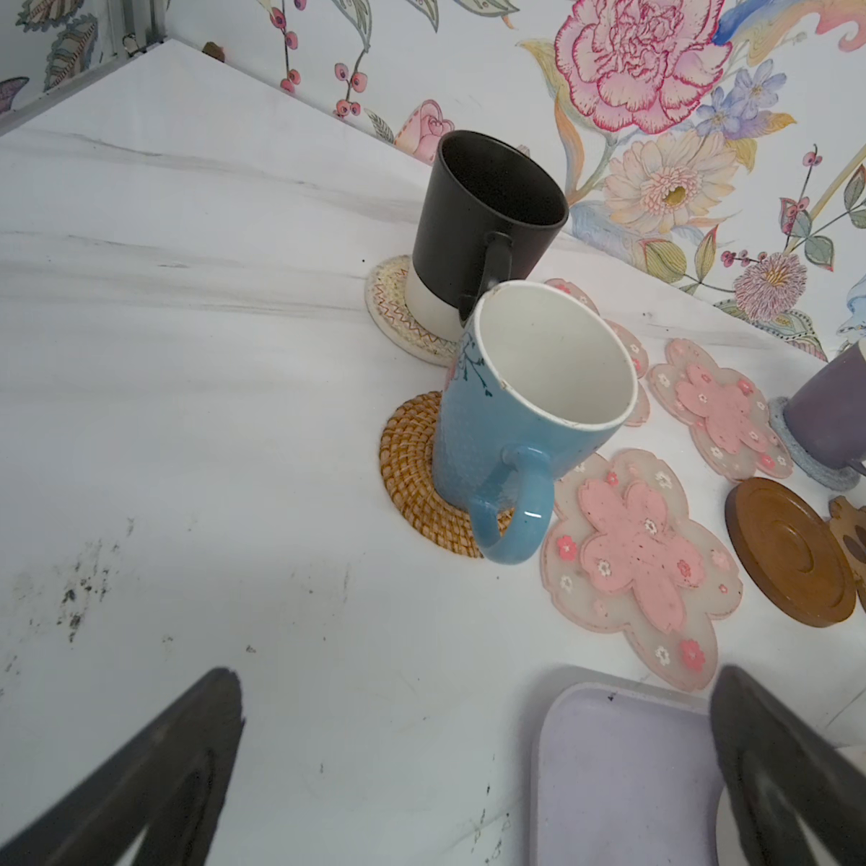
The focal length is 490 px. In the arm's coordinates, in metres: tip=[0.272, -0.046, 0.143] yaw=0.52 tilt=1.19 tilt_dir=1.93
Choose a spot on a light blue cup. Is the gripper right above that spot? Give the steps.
Light blue cup: at (524, 416)
Where the gripper would land: (341, 782)
Error right in the picture ≈ 0.035 m
Error up in the picture ≈ 0.103 m
Picture right, in the arm's axes = (cos(yaw), sin(yaw)) = (cos(0.52), sin(0.52)) = (0.868, 0.497)
Picture up, in the arm's axes = (-sin(yaw), cos(yaw)) = (-0.497, 0.868)
Move = error right × picture right + error up × picture up = 0.035 × (0.868, 0.497) + 0.103 × (-0.497, 0.868) = (-0.021, 0.107) m
Target = tip + move = (0.272, -0.046) + (-0.021, 0.107) = (0.251, 0.061) m
Length of the move = √((-0.021)² + 0.107²) = 0.109 m
Lined up (within 0.02 m)? 0.109 ≥ 0.02, so no
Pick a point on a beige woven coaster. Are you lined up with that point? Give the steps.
Beige woven coaster: at (408, 434)
Where the gripper would land: (341, 782)
Error right in the picture ≈ 0.011 m
Error up in the picture ≈ 0.161 m
Picture right, in the arm's axes = (cos(yaw), sin(yaw)) = (cos(0.52), sin(0.52)) = (0.868, 0.497)
Picture up, in the arm's axes = (-sin(yaw), cos(yaw)) = (-0.497, 0.868)
Move = error right × picture right + error up × picture up = 0.011 × (0.868, 0.497) + 0.161 × (-0.497, 0.868) = (-0.070, 0.145) m
Target = tip + move = (0.272, -0.046) + (-0.070, 0.145) = (0.202, 0.099) m
Length of the move = √((-0.070)² + 0.145²) = 0.161 m
Lined up (within 0.02 m)? 0.161 ≥ 0.02, so no
